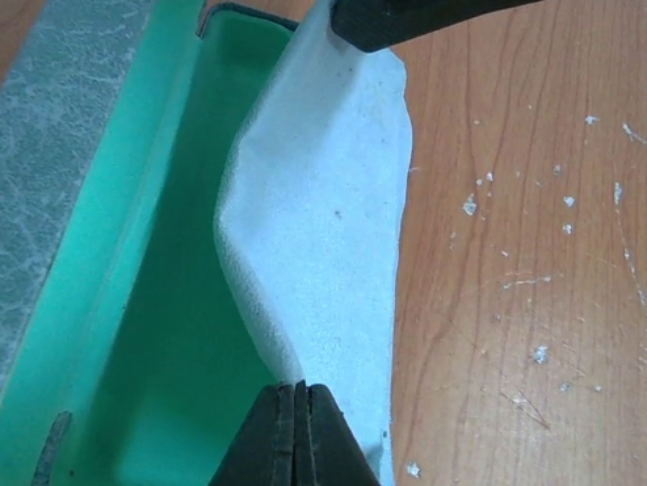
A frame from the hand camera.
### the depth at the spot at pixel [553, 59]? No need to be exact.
23 cm.

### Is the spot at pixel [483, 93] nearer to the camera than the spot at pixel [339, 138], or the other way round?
The spot at pixel [339, 138].

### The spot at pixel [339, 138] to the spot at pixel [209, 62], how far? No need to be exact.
6 cm.

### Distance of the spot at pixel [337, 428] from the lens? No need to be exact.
8 cm.

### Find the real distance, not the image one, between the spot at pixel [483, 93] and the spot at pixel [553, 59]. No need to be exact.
5 cm.

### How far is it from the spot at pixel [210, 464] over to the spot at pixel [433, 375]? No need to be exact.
7 cm.

